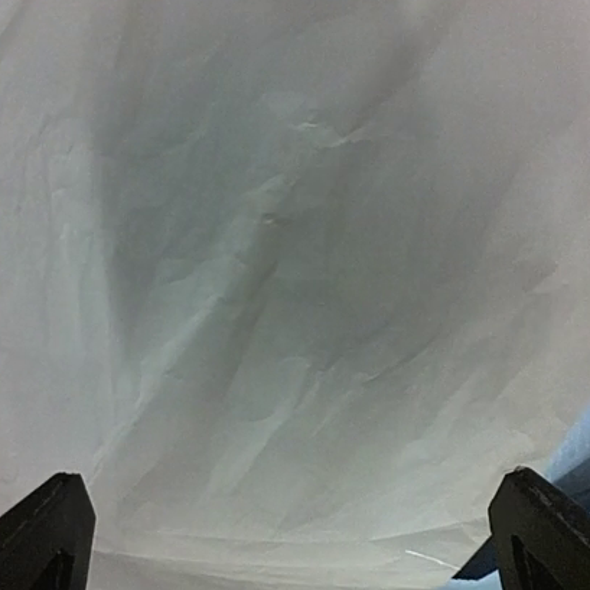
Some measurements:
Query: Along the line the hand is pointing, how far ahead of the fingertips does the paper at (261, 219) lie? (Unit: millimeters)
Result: Roughly 93 mm.
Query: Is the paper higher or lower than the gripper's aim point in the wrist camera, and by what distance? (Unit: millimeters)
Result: Up: 25 mm.
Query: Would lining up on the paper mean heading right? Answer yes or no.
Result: No.
